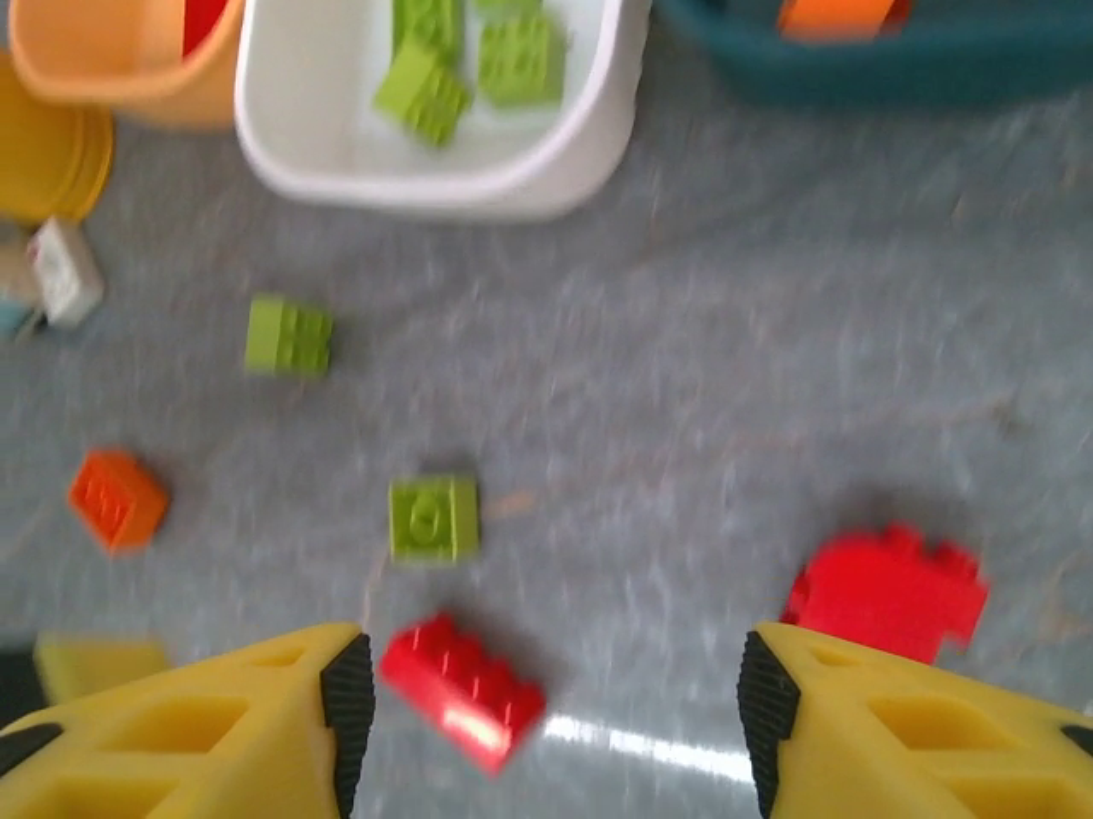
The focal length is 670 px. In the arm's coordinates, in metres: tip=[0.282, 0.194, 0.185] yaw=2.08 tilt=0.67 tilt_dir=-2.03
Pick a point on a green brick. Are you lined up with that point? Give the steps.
Green brick: at (434, 507)
Spot straight below the gripper: (742, 533)
Offset right in the image: about -0.120 m
Offset up in the image: about 0.009 m
Image right, in the arm's axes = (cos(yaw), sin(yaw)) = (cos(2.08), sin(2.08)) = (-0.487, 0.873)
Image up, in the arm's axes = (-sin(yaw), cos(yaw)) = (-0.873, -0.487)
Move = offset right * image right + offset up * image up = -0.120 * (-0.487, 0.873) + 0.009 * (-0.873, -0.487) = (0.051, -0.109) m
New position = tip + move = (0.282, 0.194) + (0.051, -0.109) = (0.333, 0.085) m
Length of the move = sqrt(0.051^2 + (-0.109)^2) = 0.120 m
Lined up (within 0.02 m)? 0.120 >= 0.02, so no
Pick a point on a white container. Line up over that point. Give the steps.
White container: at (313, 58)
Spot straight below the gripper: (742, 533)
Offset right in the image: about -0.168 m
Offset up in the image: about 0.203 m
Image right, in the arm's axes = (cos(yaw), sin(yaw)) = (cos(2.08), sin(2.08)) = (-0.487, 0.873)
Image up, in the arm's axes = (-sin(yaw), cos(yaw)) = (-0.873, -0.487)
Move = offset right * image right + offset up * image up = -0.168 * (-0.487, 0.873) + 0.203 * (-0.873, -0.487) = (-0.095, -0.246) m
New position = tip + move = (0.282, 0.194) + (-0.095, -0.246) = (0.187, -0.052) m
Length of the move = sqrt((-0.095)^2 + (-0.246)^2) = 0.264 m
Lined up already (within 0.02 m)? 0.264 >= 0.02, so no
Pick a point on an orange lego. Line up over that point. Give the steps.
Orange lego: at (115, 495)
Spot straight below the gripper: (742, 533)
Offset right in the image: about -0.321 m
Offset up in the image: about 0.010 m
Image right, in the arm's axes = (cos(yaw), sin(yaw)) = (cos(2.08), sin(2.08)) = (-0.487, 0.873)
Image up, in the arm's axes = (-sin(yaw), cos(yaw)) = (-0.873, -0.487)
Move = offset right * image right + offset up * image up = -0.321 * (-0.487, 0.873) + 0.010 * (-0.873, -0.487) = (0.148, -0.285) m
New position = tip + move = (0.282, 0.194) + (0.148, -0.285) = (0.430, -0.091) m
Length of the move = sqrt(0.148^2 + (-0.285)^2) = 0.321 m
Lined up already (within 0.02 m)? 0.321 >= 0.02, so no
